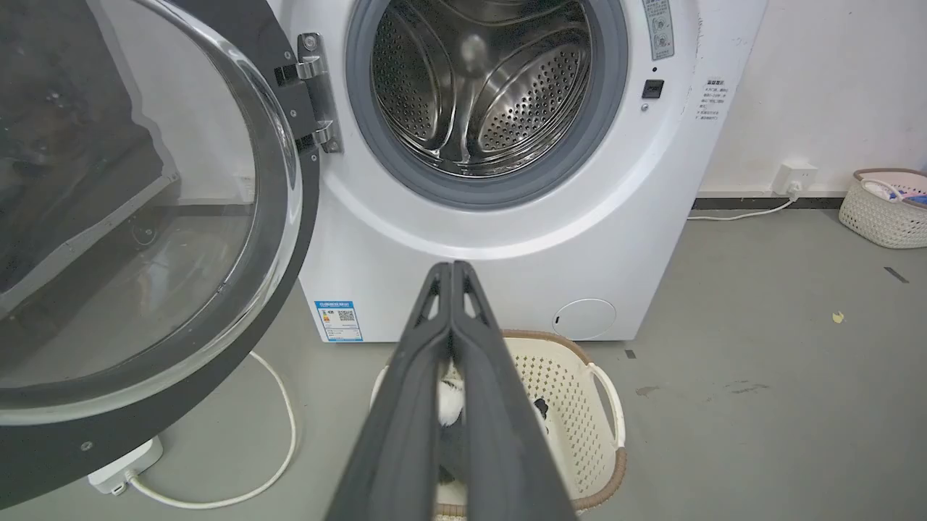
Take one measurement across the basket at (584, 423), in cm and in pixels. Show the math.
Actual size: about 22.1 cm
Edge pixels: (547, 333), (613, 494)
Size in the image = sqrt((613 - 547)^2 + (494 - 333)^2) = 174 px
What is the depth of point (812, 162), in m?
1.017
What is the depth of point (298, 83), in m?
0.382
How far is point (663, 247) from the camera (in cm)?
54.6
